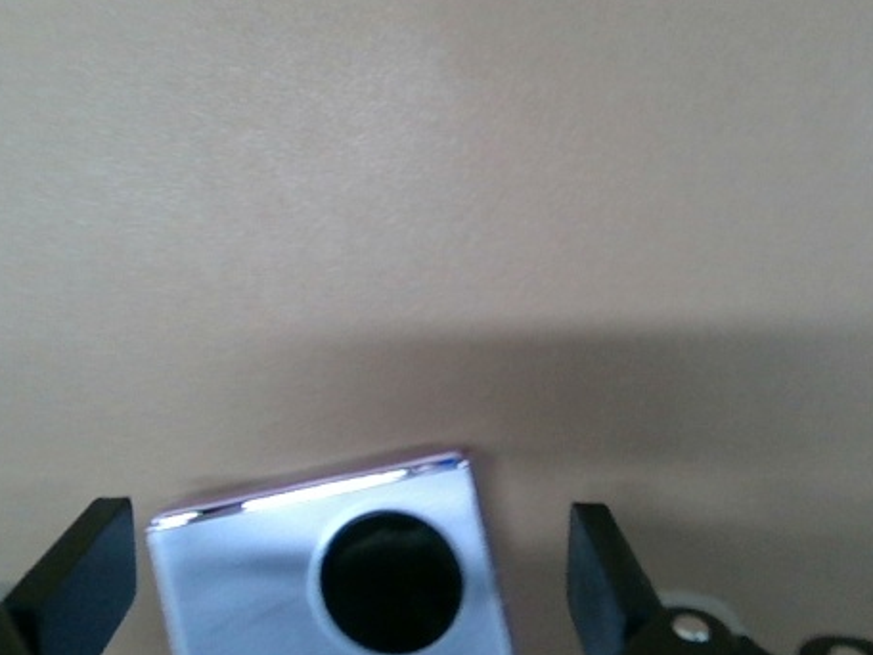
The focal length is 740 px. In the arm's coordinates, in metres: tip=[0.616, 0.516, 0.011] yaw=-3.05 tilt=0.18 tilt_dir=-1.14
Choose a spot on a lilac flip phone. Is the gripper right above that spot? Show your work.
Lilac flip phone: pixel (334, 594)
Where the gripper would land: (359, 519)
Gap right in the image ≈ -0.006 m
Gap up in the image ≈ -0.017 m
Image right, in the arm's axes = (cos(yaw), sin(yaw)) = (cos(-3.05), sin(-3.05)) = (-0.996, -0.091)
Image up, in the arm's axes = (-sin(yaw), cos(yaw)) = (0.091, -0.996)
Move = gap right × image right + gap up × image up = -0.006 × (-0.996, -0.091) + (-0.017) × (0.091, -0.996) = (0.004, 0.017) m
Target = tip + move = (0.616, 0.516) + (0.004, 0.017) = (0.620, 0.533) m
Length of the move = √(0.004² + 0.017²) = 0.017 m
Lined up (within 0.02 m)? 0.017 < 0.02, so yes
